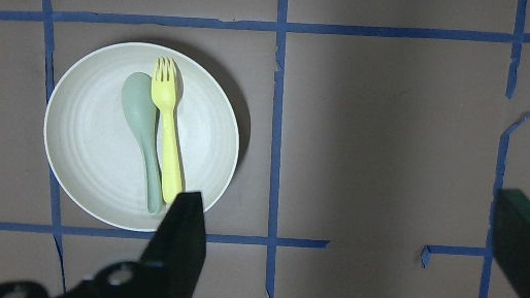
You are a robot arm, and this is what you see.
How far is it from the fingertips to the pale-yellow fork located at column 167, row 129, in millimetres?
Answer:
368 millimetres
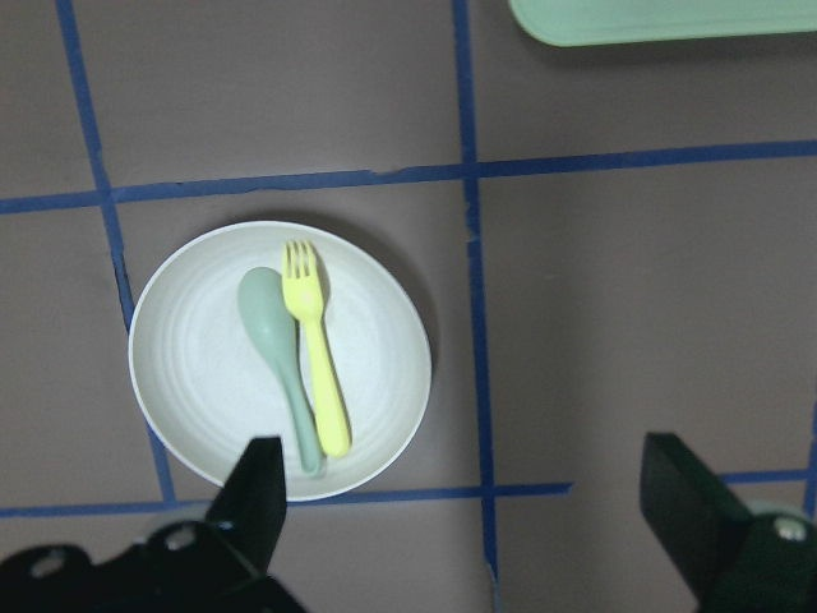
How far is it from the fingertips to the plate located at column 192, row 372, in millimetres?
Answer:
309 millimetres
